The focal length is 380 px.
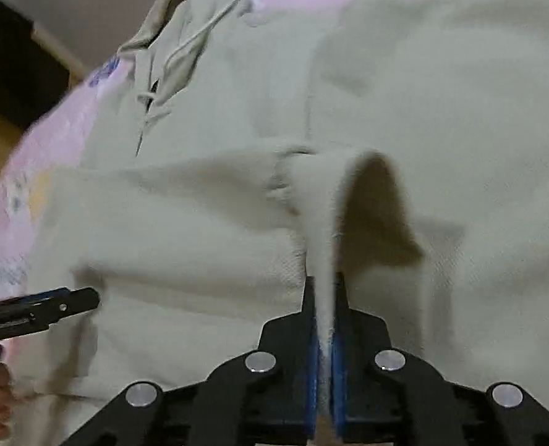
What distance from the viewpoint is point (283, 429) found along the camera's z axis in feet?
0.228

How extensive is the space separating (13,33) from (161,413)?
80.61 inches

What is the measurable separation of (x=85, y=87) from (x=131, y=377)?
2.410 feet

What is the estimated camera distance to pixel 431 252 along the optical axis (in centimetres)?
15.8

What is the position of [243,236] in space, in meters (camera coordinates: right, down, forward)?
(-0.017, 0.007, 0.210)

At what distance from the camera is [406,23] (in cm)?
22.6

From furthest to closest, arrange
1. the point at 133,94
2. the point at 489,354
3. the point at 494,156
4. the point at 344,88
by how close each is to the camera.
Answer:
1. the point at 133,94
2. the point at 344,88
3. the point at 494,156
4. the point at 489,354

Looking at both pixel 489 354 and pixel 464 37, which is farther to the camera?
pixel 464 37

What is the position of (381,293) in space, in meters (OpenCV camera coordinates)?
(0.047, 0.032, 0.160)

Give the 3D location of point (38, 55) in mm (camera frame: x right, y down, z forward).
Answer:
(-1260, -820, 1532)

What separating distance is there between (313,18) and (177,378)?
0.965 ft

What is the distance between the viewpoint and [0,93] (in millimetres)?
1350

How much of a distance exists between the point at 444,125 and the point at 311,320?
0.137 metres

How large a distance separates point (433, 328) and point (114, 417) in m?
0.129

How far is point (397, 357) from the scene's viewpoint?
0.264ft

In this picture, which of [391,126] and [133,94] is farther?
[133,94]

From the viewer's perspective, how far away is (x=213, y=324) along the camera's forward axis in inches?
8.33

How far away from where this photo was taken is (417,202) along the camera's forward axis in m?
0.175

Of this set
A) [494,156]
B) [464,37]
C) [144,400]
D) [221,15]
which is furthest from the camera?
[221,15]

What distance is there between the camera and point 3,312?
20.7 cm

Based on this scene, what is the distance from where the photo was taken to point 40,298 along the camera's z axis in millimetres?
241

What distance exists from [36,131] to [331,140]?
1003mm

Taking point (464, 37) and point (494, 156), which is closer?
point (494, 156)
